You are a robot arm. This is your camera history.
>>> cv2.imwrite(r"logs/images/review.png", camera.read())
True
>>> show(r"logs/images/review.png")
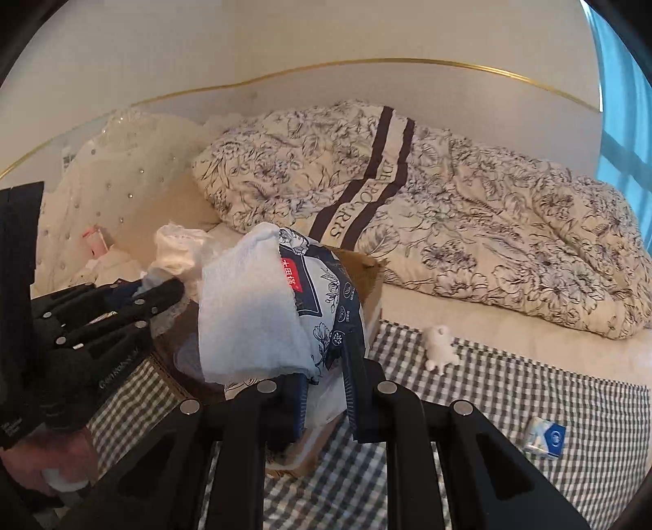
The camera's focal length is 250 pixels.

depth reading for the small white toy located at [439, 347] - 13.5 inches
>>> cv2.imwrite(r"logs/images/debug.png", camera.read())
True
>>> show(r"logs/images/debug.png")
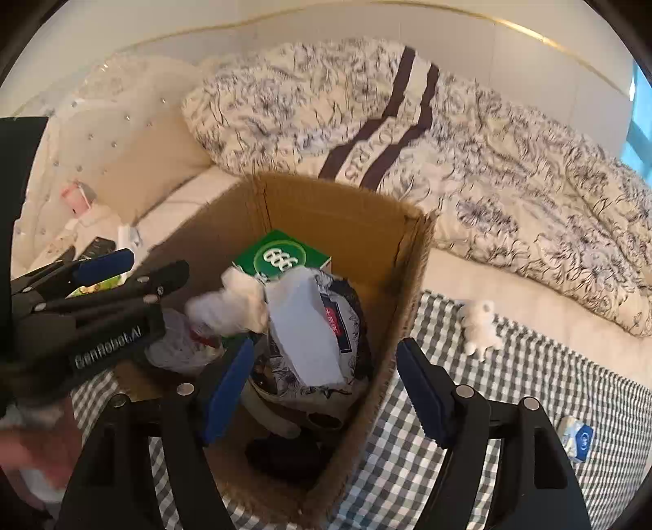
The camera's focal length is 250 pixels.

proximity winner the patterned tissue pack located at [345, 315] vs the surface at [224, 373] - The surface at [224, 373]
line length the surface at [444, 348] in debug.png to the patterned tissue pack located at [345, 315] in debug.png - 6.7 inches
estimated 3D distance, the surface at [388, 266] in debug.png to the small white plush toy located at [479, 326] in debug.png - 5.6 inches
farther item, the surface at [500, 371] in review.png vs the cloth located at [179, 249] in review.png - The surface at [500, 371] in review.png
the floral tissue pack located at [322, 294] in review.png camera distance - 4.8 inches
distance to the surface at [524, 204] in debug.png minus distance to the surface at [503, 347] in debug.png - 3.2 inches
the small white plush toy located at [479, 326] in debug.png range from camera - 10.5 inches
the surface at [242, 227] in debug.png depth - 11.8 inches
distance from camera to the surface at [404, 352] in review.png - 14.8 inches
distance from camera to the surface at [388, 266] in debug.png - 11.9 inches
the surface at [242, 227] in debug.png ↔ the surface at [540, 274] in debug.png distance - 18.6 inches
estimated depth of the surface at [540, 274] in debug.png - 12.2 inches
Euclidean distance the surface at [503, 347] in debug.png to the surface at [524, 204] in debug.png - 11.0 inches
